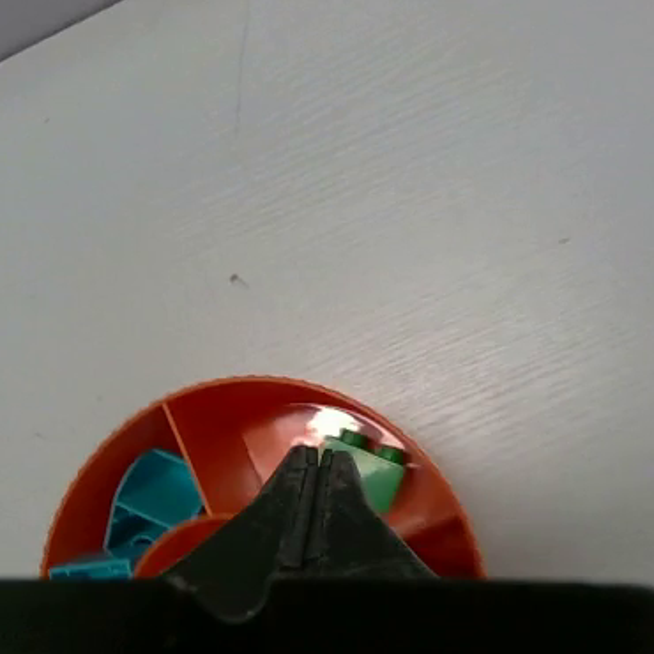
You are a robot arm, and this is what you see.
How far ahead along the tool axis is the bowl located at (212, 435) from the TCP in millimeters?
54 mm

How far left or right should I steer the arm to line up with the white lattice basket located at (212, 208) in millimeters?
No white lattice basket in view, so I can't say.

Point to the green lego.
(373, 462)

